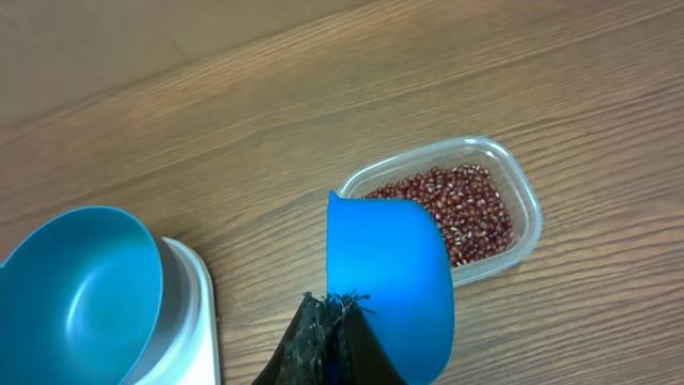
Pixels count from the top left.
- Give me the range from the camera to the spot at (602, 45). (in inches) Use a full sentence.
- The camera is separated from the spot at (602, 45) by 15.4 inches.
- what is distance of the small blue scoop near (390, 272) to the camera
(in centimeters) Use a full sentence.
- The camera sees the small blue scoop near (390, 272) at a depth of 10.0 centimeters.
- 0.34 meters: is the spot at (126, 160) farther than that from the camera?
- Yes.
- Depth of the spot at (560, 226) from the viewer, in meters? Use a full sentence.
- From the viewpoint of this photo, the spot at (560, 226) is 0.329 meters away.
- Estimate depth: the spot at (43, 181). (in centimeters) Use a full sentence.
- The depth of the spot at (43, 181) is 46.2 centimeters.
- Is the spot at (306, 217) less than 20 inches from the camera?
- Yes.
